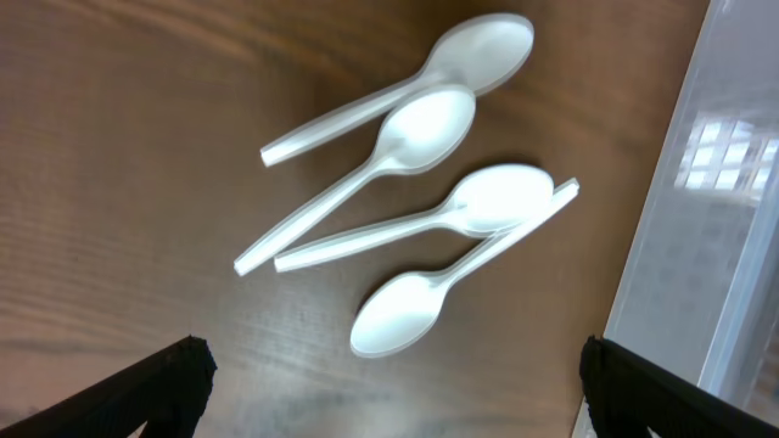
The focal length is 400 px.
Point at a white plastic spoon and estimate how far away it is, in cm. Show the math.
Position in the image: (426, 127)
Opposite edges: (244, 274), (471, 93)
Apparent size = sqrt((471 - 244)^2 + (274 - 93)^2) = 290 px
Real size ≈ 16.9 cm
Depth = focal length * real size / apparent size = 400 * 16.9 / 290 = 23.3 cm
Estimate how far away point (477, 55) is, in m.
0.219
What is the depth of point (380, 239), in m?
0.239
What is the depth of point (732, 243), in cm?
18.1
